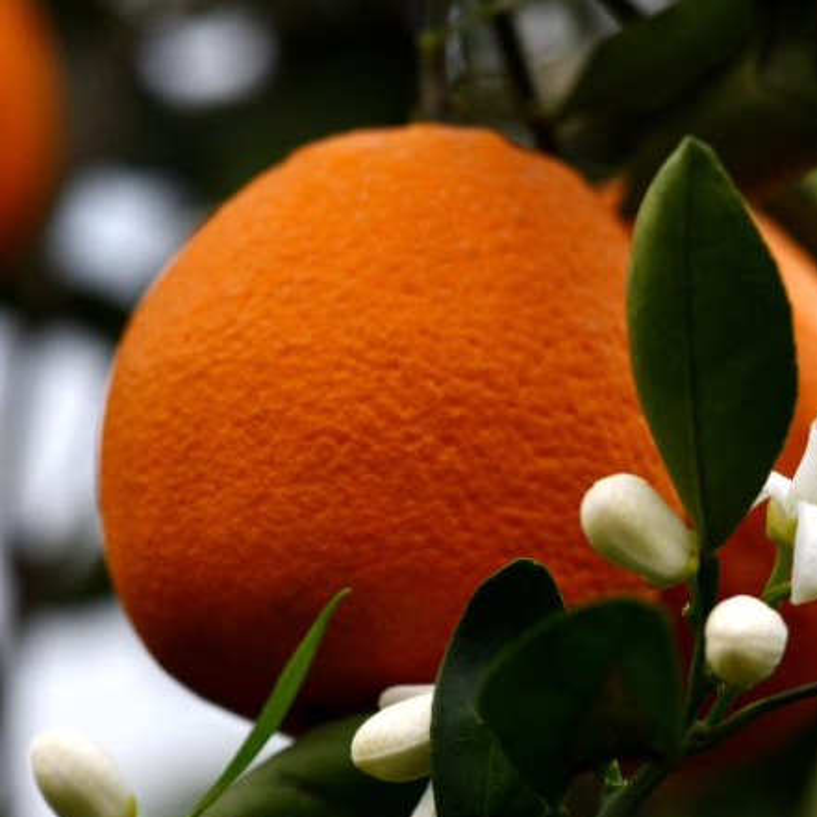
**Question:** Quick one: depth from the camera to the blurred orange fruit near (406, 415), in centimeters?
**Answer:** 27.4 centimeters

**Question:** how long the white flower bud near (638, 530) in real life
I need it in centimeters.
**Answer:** 1.2 centimeters

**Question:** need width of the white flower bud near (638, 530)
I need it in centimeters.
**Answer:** 0.7 centimeters

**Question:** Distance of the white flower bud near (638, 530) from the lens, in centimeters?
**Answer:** 25.3 centimeters

